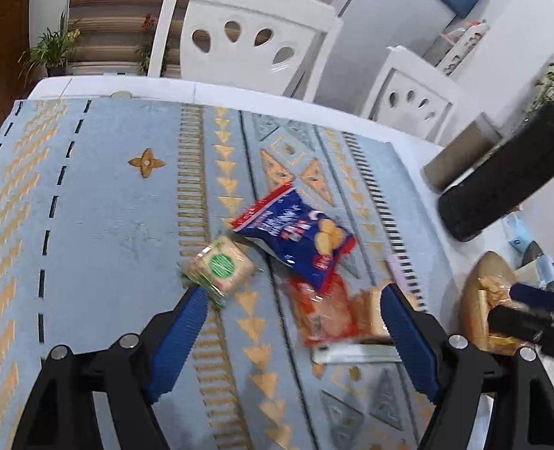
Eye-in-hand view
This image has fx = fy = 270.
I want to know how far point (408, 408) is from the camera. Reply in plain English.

Along the camera's viewing axis, point (408, 408) is 23.7 centimeters out.

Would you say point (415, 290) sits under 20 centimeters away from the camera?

no

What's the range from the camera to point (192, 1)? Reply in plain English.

The depth of point (192, 1) is 33.9 centimeters.

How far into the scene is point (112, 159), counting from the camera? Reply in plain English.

The distance between the lens and point (112, 159) is 25.7 centimeters.

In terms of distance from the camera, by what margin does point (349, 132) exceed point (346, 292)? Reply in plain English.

The front-to-back separation from point (346, 292) back to point (349, 132) is 20.0 centimeters.

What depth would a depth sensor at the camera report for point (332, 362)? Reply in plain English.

Point (332, 362) appears at a camera distance of 23.9 centimeters.

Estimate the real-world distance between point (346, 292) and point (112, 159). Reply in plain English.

A straight line from point (346, 292) to point (112, 159) would be 29.4 centimeters long.

